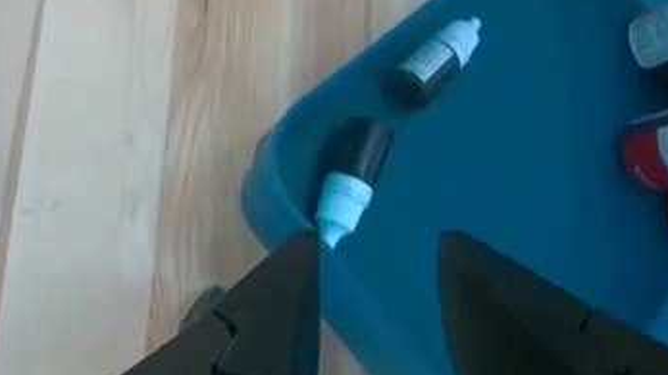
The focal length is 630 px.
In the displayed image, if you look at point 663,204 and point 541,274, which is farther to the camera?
point 663,204

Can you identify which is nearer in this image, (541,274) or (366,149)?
(366,149)

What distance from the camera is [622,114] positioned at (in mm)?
297

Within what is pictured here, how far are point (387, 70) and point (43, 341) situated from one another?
0.15m

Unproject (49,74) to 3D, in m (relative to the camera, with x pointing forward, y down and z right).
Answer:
(0.199, -0.037, -0.093)

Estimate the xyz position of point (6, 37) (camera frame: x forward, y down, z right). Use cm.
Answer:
(19.6, -4.8, -10.6)

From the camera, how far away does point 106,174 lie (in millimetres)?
202

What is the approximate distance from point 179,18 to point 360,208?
9.4cm

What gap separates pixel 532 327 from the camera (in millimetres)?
72

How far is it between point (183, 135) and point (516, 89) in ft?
0.48

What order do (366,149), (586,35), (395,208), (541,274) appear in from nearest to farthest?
(366,149)
(395,208)
(541,274)
(586,35)

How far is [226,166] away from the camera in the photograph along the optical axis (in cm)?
21.9

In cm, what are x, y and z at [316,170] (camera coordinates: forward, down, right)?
(23.0, -0.7, -0.7)

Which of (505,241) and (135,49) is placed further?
(505,241)

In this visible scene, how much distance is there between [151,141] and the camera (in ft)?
0.69

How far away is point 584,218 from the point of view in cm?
27.8

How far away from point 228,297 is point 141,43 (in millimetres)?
157

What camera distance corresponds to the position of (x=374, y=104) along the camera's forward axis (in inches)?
9.55

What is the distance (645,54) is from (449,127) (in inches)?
4.58

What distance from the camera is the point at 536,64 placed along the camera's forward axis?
0.28 m

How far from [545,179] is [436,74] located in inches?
3.04

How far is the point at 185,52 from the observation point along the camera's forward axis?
0.718 feet

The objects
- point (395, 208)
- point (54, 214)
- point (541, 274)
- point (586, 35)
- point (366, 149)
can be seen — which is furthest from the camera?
point (586, 35)
